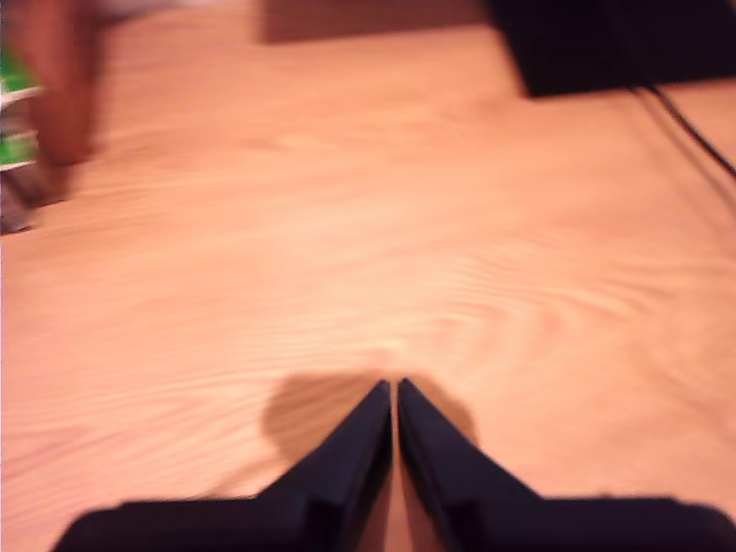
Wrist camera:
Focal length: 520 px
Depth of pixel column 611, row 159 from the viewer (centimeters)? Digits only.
33.3

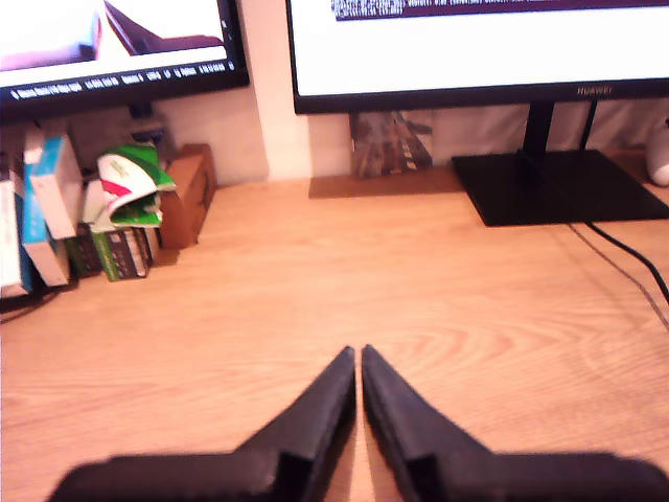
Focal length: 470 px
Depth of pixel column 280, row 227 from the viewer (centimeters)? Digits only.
48.9

